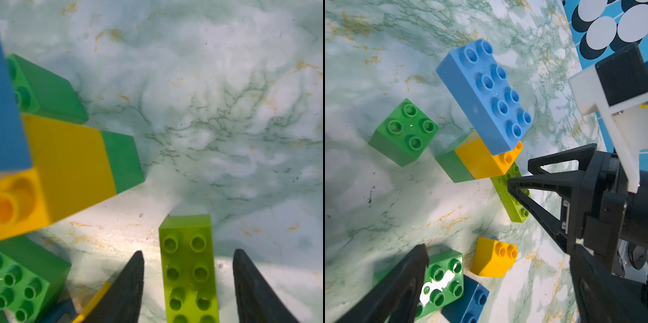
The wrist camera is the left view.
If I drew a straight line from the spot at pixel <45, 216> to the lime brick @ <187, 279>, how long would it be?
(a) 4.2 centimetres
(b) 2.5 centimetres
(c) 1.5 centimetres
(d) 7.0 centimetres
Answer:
(d) 7.0 centimetres
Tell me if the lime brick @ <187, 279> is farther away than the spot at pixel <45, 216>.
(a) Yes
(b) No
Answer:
(a) Yes
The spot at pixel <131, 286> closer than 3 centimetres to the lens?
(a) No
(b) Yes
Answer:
(a) No
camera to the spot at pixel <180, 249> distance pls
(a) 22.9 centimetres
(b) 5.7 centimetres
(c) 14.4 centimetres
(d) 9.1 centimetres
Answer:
(d) 9.1 centimetres
